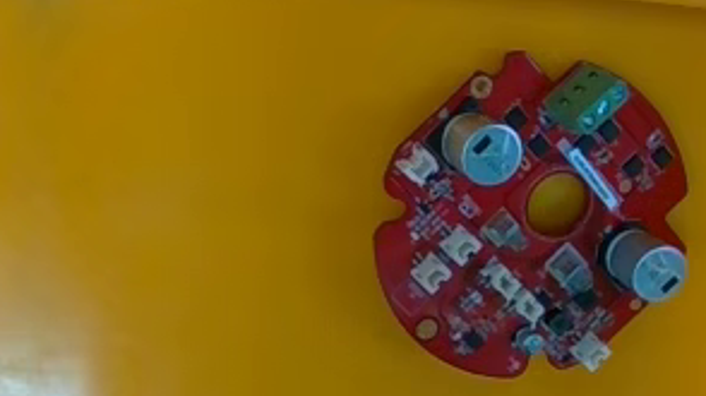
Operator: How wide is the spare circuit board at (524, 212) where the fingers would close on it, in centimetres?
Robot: Approximately 9.2cm.
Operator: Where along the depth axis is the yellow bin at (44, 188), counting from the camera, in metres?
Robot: Approximately 0.256m.
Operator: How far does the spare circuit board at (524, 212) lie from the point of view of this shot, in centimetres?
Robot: Approximately 25.7cm.
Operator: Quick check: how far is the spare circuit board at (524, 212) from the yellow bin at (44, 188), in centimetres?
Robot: Approximately 13.1cm.
